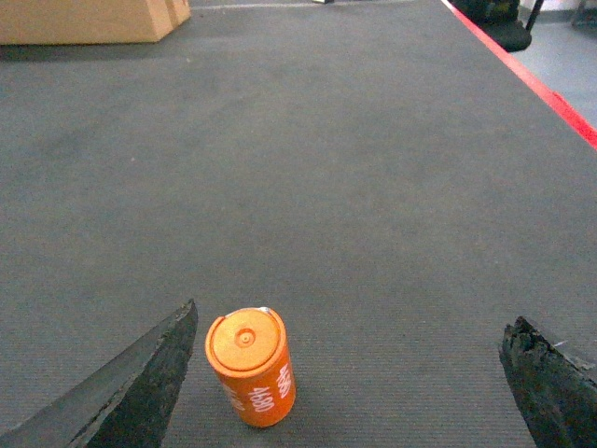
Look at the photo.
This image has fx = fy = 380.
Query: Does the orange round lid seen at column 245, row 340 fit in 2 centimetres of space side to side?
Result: no
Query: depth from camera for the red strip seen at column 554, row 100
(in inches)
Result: 23.6 inches
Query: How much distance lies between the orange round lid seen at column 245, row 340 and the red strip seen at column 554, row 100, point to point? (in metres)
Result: 0.648 metres
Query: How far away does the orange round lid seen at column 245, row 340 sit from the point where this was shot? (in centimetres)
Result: 20.5 centimetres
